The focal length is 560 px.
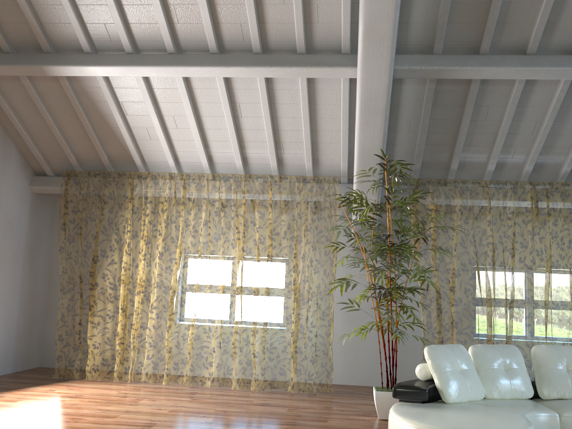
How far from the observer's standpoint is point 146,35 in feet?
18.1

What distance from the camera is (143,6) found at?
17.2ft

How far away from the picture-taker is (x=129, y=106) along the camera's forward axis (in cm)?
635

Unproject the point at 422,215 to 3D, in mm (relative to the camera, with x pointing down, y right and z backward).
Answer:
(22, 3123, -12813)

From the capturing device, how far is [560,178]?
657cm

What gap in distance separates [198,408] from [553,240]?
8.82 metres

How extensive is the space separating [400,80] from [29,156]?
4.75 m

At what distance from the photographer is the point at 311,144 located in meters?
6.51

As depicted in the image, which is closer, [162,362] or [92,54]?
[92,54]

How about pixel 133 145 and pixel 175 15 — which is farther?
pixel 133 145

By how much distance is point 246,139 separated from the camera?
6616 millimetres

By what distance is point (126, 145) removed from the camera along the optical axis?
692 cm

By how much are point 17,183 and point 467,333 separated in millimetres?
8711

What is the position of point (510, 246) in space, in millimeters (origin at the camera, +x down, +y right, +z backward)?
(668, 4682, -11621)

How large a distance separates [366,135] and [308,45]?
1033 mm

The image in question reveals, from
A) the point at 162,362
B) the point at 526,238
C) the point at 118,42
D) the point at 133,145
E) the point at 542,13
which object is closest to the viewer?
the point at 542,13

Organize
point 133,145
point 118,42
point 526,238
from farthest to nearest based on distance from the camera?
point 526,238
point 133,145
point 118,42

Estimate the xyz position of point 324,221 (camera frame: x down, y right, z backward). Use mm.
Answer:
(166, 944, -13912)

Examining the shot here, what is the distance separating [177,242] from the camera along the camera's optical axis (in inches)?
618

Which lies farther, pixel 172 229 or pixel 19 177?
pixel 172 229

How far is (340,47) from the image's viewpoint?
5.42 metres

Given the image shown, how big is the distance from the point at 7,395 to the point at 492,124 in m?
5.76

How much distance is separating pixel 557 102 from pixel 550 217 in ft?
20.9
